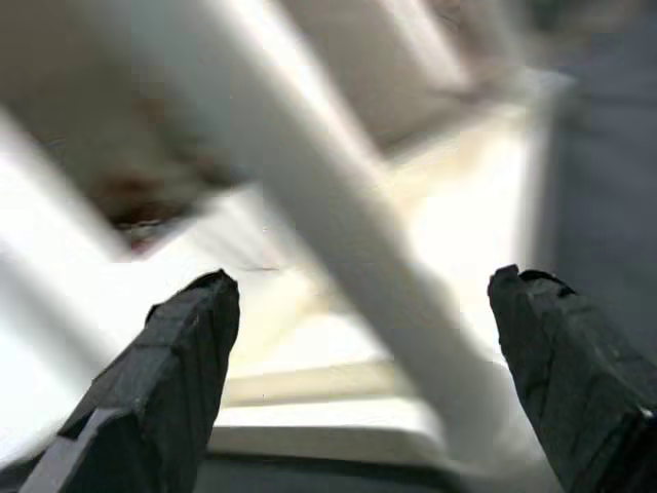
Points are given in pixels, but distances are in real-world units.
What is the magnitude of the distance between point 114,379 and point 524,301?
0.075 m

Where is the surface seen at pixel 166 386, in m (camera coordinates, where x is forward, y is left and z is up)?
(0.064, 0.026, -0.023)

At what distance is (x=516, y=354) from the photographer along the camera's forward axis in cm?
8.6

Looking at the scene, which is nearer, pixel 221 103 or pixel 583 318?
pixel 583 318

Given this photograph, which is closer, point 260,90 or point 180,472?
point 180,472

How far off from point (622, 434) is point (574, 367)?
1.2 centimetres

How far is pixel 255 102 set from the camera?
0.327 ft

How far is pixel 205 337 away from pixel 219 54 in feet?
0.212

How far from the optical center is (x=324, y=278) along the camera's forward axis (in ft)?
0.404

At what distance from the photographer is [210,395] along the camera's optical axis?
8.2 centimetres

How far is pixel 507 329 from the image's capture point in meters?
0.090

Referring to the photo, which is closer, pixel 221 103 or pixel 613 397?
pixel 613 397

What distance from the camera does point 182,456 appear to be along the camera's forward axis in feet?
0.229

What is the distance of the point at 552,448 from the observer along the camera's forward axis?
0.076 metres

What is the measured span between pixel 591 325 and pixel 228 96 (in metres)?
0.090

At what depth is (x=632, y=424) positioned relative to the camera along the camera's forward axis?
0.193 feet

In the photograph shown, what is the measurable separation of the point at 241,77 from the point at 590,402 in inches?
3.78

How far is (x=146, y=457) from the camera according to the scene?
61 mm

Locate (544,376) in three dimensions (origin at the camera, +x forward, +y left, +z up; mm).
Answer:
(76, -40, -25)

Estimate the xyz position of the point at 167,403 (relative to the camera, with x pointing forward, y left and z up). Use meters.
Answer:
(0.065, 0.026, -0.025)
